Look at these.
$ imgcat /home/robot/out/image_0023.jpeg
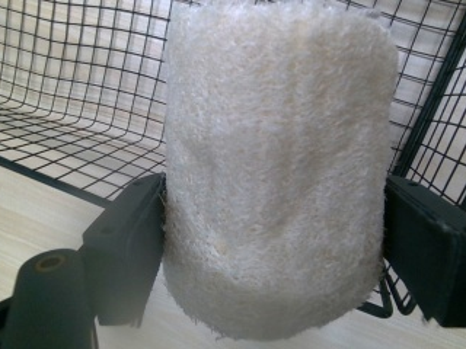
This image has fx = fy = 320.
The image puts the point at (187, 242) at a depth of three inches.
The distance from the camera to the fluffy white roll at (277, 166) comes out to three inches.
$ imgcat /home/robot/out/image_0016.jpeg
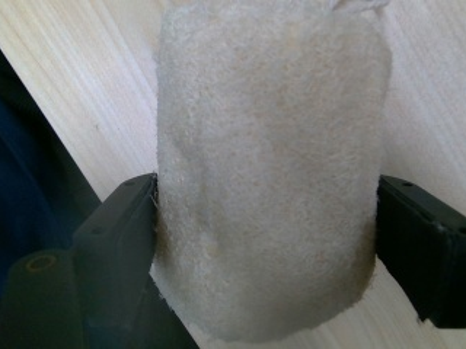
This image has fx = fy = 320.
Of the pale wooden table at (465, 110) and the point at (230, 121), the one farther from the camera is the pale wooden table at (465, 110).
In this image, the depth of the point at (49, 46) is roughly six inches.
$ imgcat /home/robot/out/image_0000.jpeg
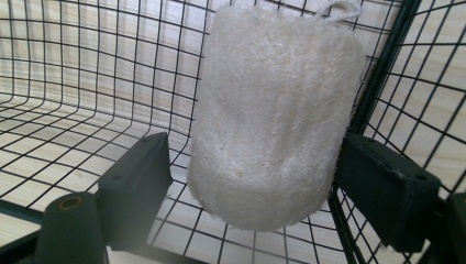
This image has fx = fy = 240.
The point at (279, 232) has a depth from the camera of seven inches.
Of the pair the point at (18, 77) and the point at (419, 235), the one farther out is the point at (18, 77).
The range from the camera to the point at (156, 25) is five inches.
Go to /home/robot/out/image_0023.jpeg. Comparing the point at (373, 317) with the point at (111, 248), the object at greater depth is the point at (373, 317).
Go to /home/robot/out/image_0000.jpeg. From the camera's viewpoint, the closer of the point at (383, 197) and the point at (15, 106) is the point at (383, 197).
